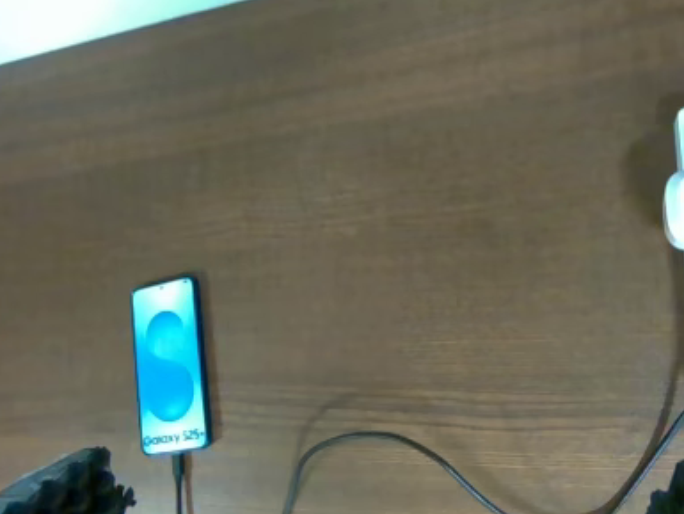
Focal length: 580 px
### Distance of the point at (491, 194) from camera < 1000 millimeters? Yes or no?
Yes.

### Checking: how far is the point at (262, 360) from my camera right now, in millimeters?
About 526 millimeters from the camera.

### How far are the point at (491, 194) and the point at (206, 372) from each other, in millimeters?
Just about 304 millimeters.

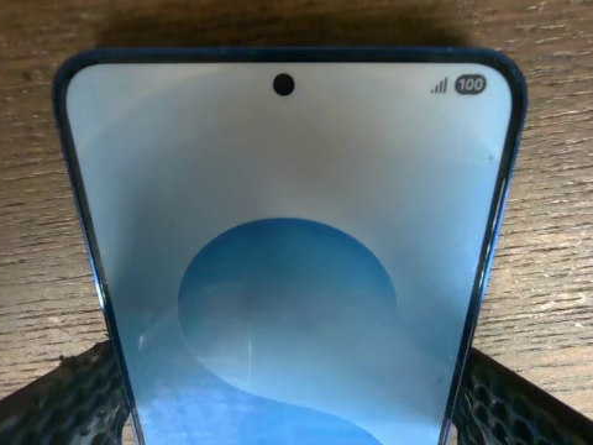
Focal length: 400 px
### Distance of the point at (482, 272) from camera < 200 millimeters? Yes or no?
Yes.

### Checking: how far is the point at (105, 242) from my camera right now, in millimeters?
About 73 millimeters from the camera.

### How far are the point at (373, 203) and the point at (120, 33) from each other, in millimeters?
Just about 56 millimeters.

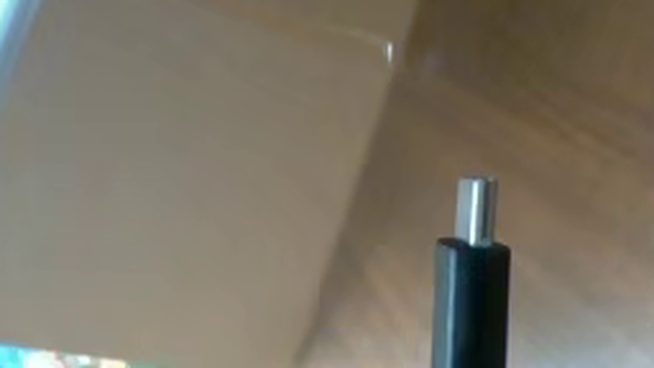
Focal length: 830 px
### Distance of the point at (31, 80) from camera < 400 millimeters? Yes or no?
No.

### Checking: how far is the point at (614, 256) from my camera right now, in millimeters?
About 521 millimeters from the camera.

### How far are the point at (463, 279) and the point at (111, 8) from each other, in millimeters?
Just about 830 millimeters.

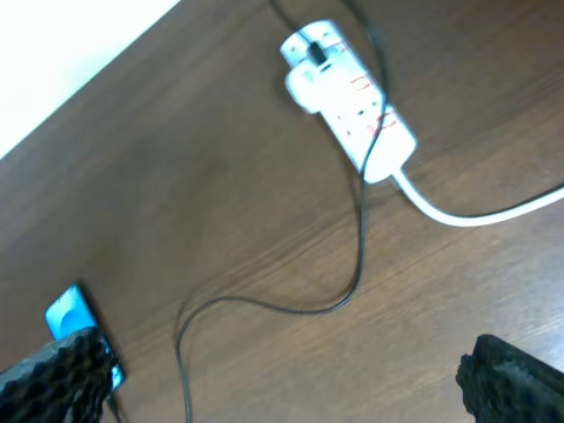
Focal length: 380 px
### Distance of the point at (487, 309) from camera < 550 millimeters? Yes or no?
Yes.

### Checking: how far is the point at (242, 56) from my camera right now, in millimeters?
About 527 millimeters from the camera.

### How far are the point at (284, 194) and the point at (521, 344) from each other, in millimeters?
Just about 295 millimeters.

